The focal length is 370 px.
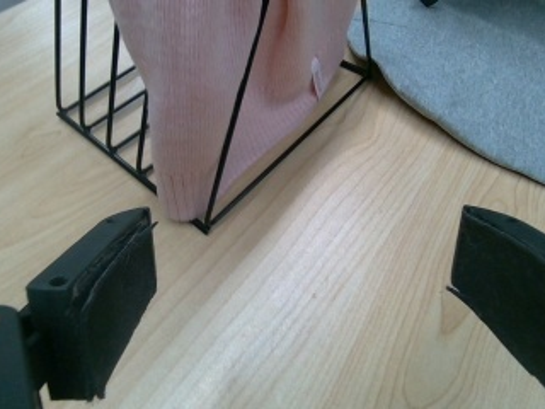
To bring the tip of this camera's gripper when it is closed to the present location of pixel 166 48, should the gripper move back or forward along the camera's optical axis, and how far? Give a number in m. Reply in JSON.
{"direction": "forward", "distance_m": 0.018}

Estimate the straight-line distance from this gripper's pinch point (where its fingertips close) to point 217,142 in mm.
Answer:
85

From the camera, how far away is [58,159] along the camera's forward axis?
0.832ft

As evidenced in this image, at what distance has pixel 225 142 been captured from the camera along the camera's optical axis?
0.616 ft

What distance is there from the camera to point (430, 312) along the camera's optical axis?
19.7cm

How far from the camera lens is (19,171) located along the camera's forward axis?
248 millimetres

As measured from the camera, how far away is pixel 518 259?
0.248 feet

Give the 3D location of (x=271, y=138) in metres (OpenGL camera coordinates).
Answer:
(-0.001, 0.045, -0.256)

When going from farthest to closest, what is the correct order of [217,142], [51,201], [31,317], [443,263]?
1. [51,201]
2. [443,263]
3. [217,142]
4. [31,317]

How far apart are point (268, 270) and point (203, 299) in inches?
1.54

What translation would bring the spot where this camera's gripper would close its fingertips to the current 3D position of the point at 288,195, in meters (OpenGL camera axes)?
(0.003, 0.014, -0.125)

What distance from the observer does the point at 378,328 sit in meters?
0.19

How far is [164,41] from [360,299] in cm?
15.6

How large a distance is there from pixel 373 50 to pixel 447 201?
0.484 ft

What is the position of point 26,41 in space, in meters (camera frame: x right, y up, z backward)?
(-0.224, 0.148, -0.329)

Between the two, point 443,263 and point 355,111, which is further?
point 355,111

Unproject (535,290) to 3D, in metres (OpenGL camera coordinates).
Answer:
(0.051, -0.017, -0.072)

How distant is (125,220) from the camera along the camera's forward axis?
0.09 m

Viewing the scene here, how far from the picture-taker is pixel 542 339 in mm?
71

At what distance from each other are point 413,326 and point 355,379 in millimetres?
42

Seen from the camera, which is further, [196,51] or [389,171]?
[389,171]

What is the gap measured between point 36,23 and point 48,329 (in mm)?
393

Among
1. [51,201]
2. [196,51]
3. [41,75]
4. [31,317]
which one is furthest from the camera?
[41,75]

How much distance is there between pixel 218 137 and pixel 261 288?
0.280ft

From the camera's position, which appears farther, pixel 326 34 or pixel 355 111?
pixel 355 111

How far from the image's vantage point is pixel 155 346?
18.6cm

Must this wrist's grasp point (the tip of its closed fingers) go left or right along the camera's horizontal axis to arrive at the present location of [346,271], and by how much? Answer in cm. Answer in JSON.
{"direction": "right", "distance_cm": 3.5}
